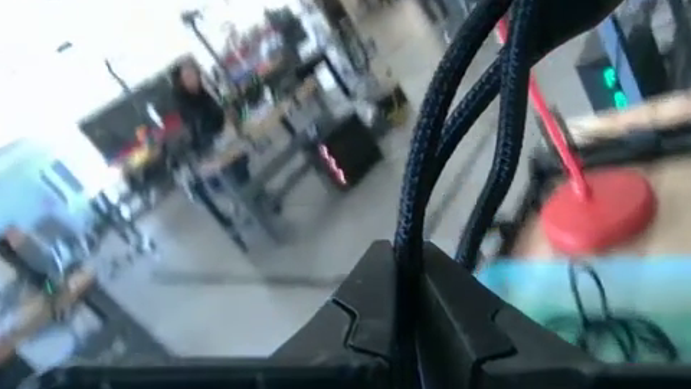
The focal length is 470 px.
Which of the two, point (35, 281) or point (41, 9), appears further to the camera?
point (41, 9)

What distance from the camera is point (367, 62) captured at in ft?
16.199

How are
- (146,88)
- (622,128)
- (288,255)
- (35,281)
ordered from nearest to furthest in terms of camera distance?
(622,128)
(35,281)
(288,255)
(146,88)

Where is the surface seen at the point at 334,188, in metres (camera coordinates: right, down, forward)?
(-0.094, -0.059, 4.224)

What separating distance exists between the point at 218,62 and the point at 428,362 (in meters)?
4.635

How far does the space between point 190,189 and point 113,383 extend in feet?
13.618

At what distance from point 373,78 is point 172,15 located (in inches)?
80.08

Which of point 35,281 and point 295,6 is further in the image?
point 295,6

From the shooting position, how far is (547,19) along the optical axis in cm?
8.9

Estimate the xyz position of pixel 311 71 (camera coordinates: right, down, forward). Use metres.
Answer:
(-0.336, -1.234, 4.687)

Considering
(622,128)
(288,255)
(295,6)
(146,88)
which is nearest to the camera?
(622,128)

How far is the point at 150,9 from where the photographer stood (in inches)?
163.94

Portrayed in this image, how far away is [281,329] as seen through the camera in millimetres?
2745

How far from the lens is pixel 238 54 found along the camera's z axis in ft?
14.597

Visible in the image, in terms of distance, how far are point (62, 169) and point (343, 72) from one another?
8.880 ft

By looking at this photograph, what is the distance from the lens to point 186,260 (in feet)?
15.491

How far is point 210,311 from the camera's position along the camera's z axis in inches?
140.30

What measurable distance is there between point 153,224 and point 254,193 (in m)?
1.379

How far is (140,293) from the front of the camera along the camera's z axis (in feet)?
15.703

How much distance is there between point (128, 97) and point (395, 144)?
7.841 feet

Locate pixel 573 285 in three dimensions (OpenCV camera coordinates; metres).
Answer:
(0.265, 0.106, 0.529)

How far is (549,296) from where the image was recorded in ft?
1.849

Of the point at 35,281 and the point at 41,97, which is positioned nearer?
the point at 35,281
